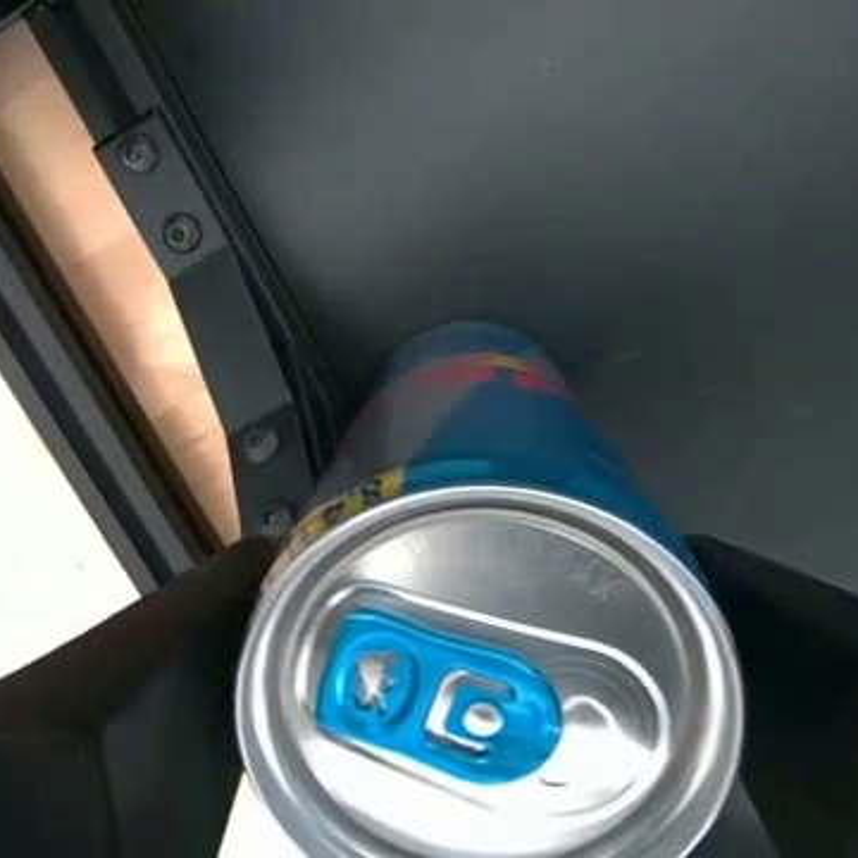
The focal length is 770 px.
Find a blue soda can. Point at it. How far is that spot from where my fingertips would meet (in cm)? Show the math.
Where the fingertips would meet: at (471, 572), depth ~ 11.0 cm
Blue soda can: at (492, 689), depth ~ 7.9 cm
Ahead = object depth - fingertip depth = 7.9 - 11.0 = -3.1 cm
Right of the fingertips ~ -0.1 cm
Down from the fingertips ~ 0.7 cm
Straight-line distance = sqrt(ahead**2 + right**2 + down**2) = sqrt((-3.1)**2 + (-0.1)**2 + 0.7**2) = 3.2 cm
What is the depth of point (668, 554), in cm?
7.7
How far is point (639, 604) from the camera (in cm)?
7.9
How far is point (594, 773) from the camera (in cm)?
8.2
